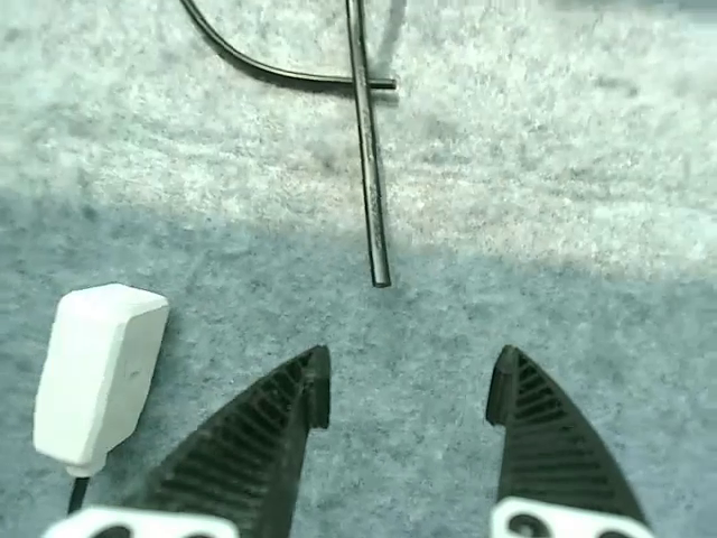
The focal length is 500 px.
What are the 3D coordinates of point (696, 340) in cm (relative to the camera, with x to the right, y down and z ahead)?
(11.2, 2.4, 17.5)

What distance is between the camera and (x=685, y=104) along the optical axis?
0.173 m

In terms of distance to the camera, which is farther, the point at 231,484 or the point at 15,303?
the point at 15,303

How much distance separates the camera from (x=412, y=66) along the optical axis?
0.170 m

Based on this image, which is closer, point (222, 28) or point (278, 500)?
point (278, 500)

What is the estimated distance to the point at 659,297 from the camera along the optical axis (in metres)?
0.174

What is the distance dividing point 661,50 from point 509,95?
55 mm

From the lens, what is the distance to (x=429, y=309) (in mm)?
172

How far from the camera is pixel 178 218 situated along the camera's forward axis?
6.64 inches

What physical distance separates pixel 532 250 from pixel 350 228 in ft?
0.206

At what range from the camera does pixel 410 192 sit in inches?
6.76

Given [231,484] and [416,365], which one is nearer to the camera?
[231,484]

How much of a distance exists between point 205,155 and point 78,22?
2.36 inches

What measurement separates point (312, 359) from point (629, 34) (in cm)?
15.3

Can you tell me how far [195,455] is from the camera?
0.088m

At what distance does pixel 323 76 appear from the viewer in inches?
6.57

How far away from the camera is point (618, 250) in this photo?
0.570 ft

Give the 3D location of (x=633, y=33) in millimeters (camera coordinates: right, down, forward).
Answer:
(89, -80, 172)

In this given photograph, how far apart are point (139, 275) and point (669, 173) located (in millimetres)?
183

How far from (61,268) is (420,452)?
13.5cm

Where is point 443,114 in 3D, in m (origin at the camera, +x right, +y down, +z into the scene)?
(0.024, -0.052, 0.171)
